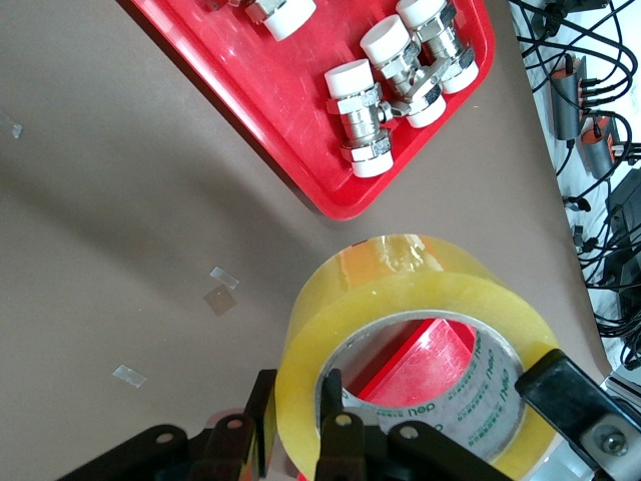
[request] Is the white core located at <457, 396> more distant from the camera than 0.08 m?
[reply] Yes
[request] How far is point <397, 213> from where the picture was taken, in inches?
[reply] About 18.6 in
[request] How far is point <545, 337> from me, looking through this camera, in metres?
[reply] About 0.138 m
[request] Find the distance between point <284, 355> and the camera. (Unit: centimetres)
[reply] About 14.0 cm
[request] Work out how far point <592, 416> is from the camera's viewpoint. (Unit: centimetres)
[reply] About 13.8 cm
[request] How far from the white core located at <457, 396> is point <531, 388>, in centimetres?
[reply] About 5.9 cm
